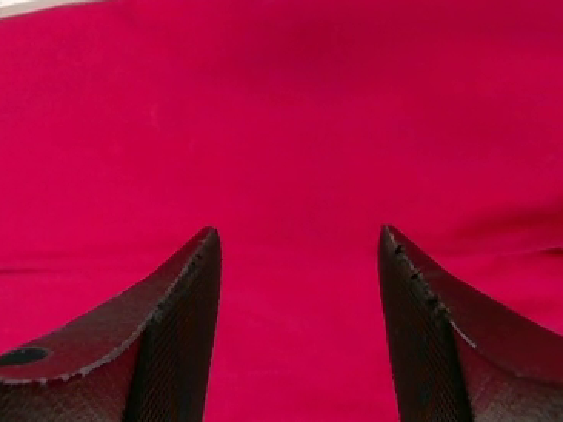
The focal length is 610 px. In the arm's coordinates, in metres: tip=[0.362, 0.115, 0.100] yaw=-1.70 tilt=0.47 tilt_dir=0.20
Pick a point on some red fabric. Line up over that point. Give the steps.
Red fabric: pixel (500, 97)
Going straight down, the gripper lands at: (341, 104)
Offset right in the picture ≈ 0.058 m
Offset up in the picture ≈ 0.004 m
Picture right, in the arm's axes = (cos(yaw), sin(yaw)) = (cos(-1.70), sin(-1.70)) = (-0.129, -0.992)
Picture up, in the arm's axes = (-sin(yaw), cos(yaw)) = (0.992, -0.129)
Move = offset right · picture right + offset up · picture up = 0.058 · (-0.129, -0.992) + 0.004 · (0.992, -0.129) = (-0.004, -0.058) m
Goal = tip + move = (0.362, 0.115) + (-0.004, -0.058) = (0.358, 0.057) m
Distance to move = √((-0.004)² + (-0.058)²) = 0.058 m
Lined up already (within 0.02 m)? 0.058 ≥ 0.02, so no
